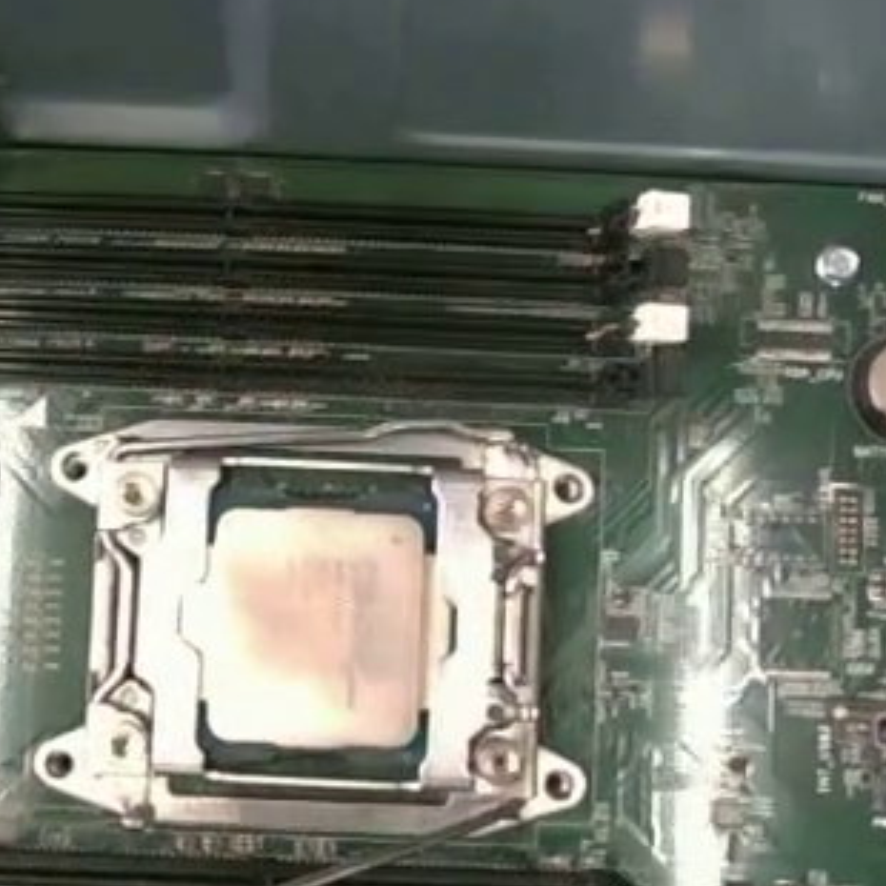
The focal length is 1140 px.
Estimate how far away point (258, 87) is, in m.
0.198
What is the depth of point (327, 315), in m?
0.216
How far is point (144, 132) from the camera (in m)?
0.219
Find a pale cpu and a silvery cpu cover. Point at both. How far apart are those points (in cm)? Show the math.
Pale cpu: pixel (304, 633), depth ≈ 20.7 cm
Silvery cpu cover: pixel (144, 633), depth ≈ 20.9 cm
Difference in the image plane ≈ 2.9 cm
Depth difference = 20.9 - 20.7 = 0.2 cm
Total distance = √(difference in the image plane² + depth difference²) = √(2.9² + 0.2²) = 2.9 cm
